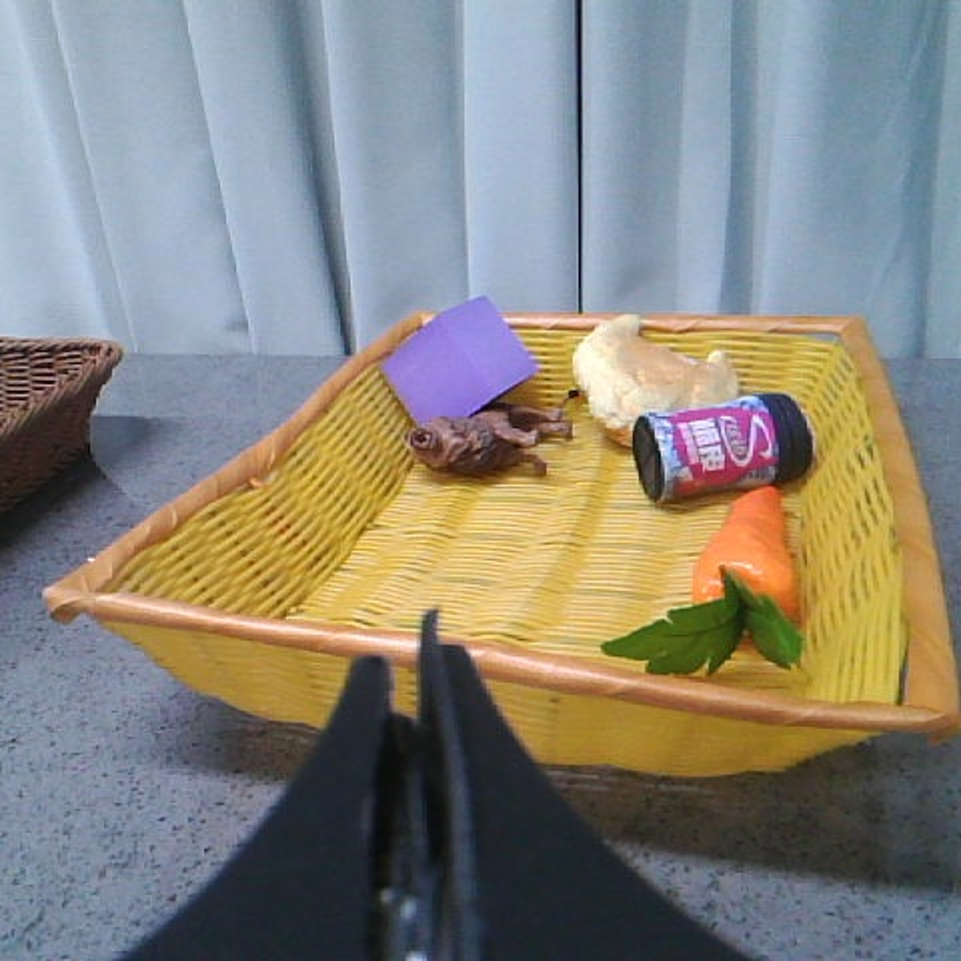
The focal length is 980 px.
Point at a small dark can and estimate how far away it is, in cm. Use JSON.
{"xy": [749, 441], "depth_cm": 50.2}
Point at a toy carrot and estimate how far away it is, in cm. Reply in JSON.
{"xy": [749, 549], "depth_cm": 39.2}
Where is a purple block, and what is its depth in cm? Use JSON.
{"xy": [465, 359], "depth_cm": 58.1}
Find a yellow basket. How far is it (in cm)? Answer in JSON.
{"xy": [301, 561], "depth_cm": 47.3}
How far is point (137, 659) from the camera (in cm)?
45.2
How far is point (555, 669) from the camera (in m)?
0.300
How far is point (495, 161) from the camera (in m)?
0.718
